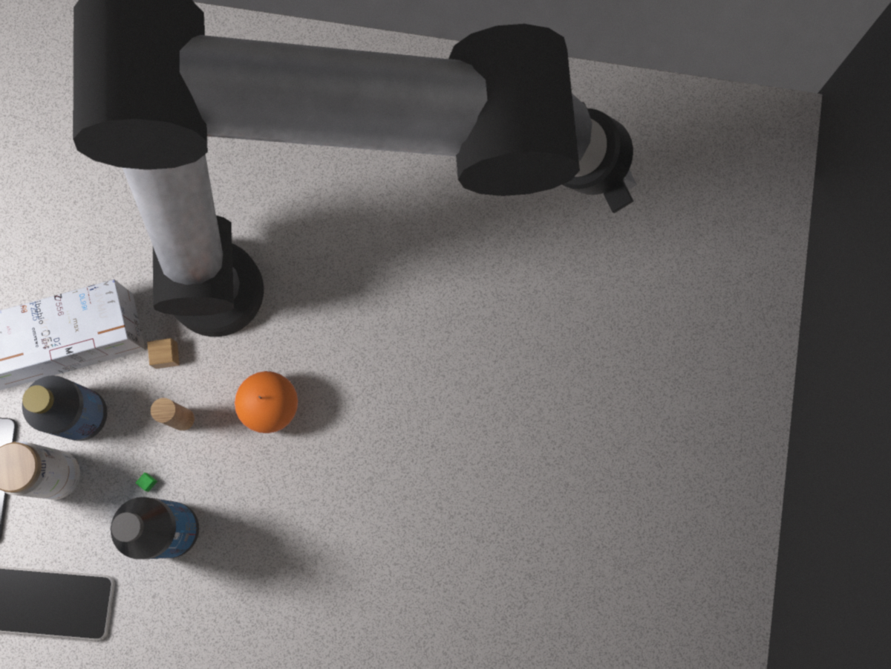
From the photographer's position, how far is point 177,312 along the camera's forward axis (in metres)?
1.185

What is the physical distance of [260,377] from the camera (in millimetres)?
1212

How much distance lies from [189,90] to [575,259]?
2.293 ft

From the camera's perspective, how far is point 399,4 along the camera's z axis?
226.7cm

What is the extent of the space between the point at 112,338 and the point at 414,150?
1.995 feet

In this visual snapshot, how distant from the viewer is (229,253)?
117.0cm

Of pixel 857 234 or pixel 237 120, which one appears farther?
pixel 857 234

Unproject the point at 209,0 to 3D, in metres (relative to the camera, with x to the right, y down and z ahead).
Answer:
(-0.526, -0.745, 2.273)

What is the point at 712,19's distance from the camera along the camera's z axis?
2252 mm

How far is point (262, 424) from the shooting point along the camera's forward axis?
1.204 m

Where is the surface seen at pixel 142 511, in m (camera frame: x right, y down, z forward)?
(-0.327, 0.190, 1.096)

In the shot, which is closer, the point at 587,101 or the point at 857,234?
the point at 857,234

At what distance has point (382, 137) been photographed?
0.733 m

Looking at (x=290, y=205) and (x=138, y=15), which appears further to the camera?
(x=290, y=205)

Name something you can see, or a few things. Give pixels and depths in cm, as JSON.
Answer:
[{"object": "cylinder", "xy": [172, 414], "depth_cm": 117.6}, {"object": "cube", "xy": [146, 482], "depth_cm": 123.2}]

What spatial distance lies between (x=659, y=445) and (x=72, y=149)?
84.8 centimetres

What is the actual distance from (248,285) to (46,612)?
0.456 meters

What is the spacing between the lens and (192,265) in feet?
3.470
